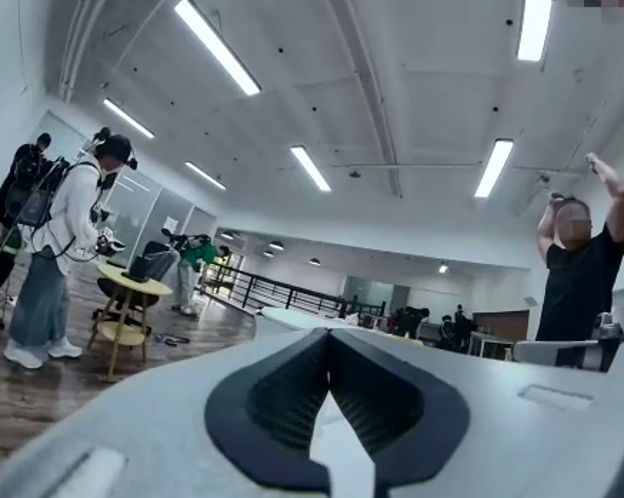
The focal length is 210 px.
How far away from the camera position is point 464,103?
1.821m

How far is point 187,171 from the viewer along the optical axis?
16.425 feet

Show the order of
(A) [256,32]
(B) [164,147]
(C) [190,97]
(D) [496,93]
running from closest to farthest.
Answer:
1. (D) [496,93]
2. (A) [256,32]
3. (C) [190,97]
4. (B) [164,147]

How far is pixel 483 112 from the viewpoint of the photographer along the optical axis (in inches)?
71.13

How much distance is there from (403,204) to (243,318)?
4228 mm

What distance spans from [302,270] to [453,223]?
4.010 metres

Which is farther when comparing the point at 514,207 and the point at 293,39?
the point at 514,207

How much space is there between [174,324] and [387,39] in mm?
4179

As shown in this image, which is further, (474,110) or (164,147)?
(164,147)

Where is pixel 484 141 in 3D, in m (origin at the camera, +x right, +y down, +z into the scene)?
(2.373, -1.424, 2.215)

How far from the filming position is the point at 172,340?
2.095 metres

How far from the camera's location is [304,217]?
5176mm

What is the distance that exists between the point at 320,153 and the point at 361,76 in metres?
2.070

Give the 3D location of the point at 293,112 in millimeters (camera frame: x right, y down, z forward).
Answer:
(-318, -2177, 3019)

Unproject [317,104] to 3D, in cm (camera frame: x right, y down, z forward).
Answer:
(6.6, -210.8, 273.6)

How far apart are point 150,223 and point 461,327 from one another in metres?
7.368

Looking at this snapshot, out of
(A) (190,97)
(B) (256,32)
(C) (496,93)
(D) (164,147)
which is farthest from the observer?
(D) (164,147)

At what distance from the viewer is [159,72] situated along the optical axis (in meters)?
2.591

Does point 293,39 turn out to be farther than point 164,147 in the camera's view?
No

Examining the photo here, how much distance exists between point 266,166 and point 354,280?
3911 mm

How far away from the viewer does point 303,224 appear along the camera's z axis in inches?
202.24

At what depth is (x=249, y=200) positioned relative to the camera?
6005 mm

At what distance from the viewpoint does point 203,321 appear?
3.285 metres
